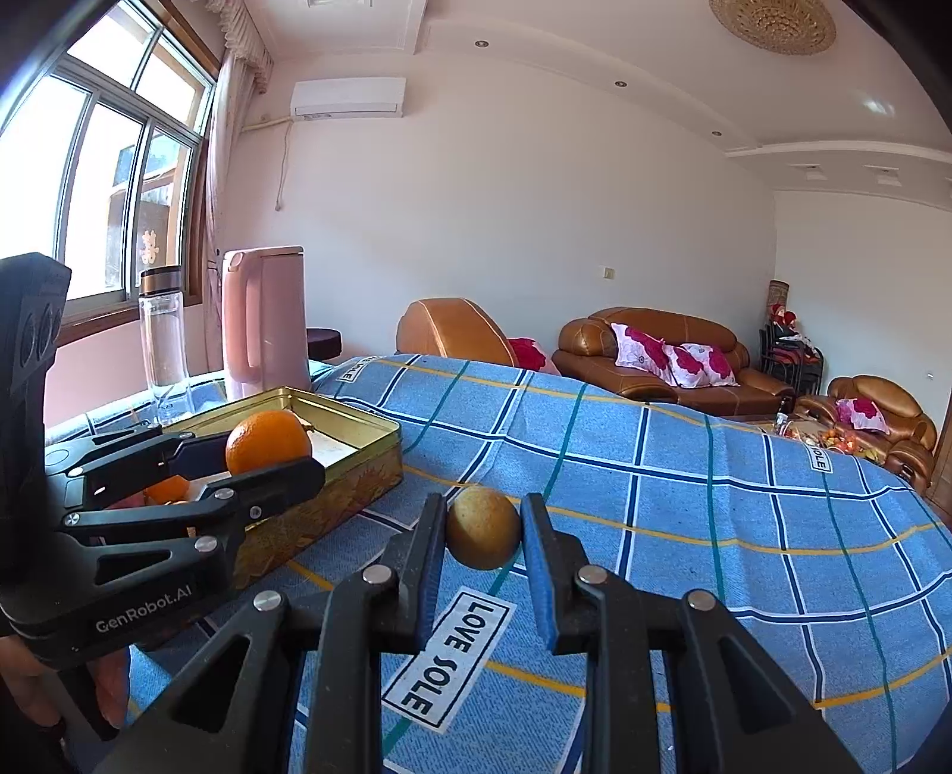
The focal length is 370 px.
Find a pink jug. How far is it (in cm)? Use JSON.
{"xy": [262, 280], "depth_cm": 38.1}
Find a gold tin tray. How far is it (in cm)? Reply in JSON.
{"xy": [362, 471], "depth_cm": 27.3}
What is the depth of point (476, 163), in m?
2.182
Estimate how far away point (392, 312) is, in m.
2.453
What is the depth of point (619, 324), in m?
2.567
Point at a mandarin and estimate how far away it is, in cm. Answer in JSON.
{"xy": [272, 436], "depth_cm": 13.1}
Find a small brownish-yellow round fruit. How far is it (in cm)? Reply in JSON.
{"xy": [484, 527], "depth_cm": 10.1}
